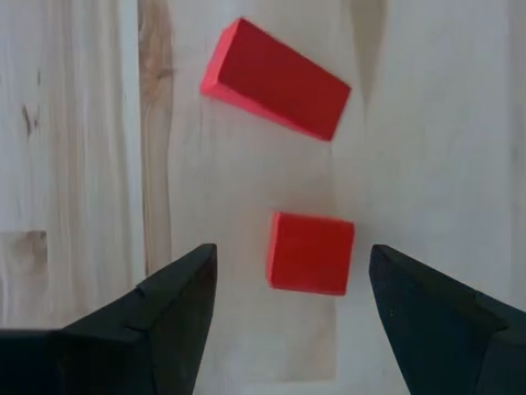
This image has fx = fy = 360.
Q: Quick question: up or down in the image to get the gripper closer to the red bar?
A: up
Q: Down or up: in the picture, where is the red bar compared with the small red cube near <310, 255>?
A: up
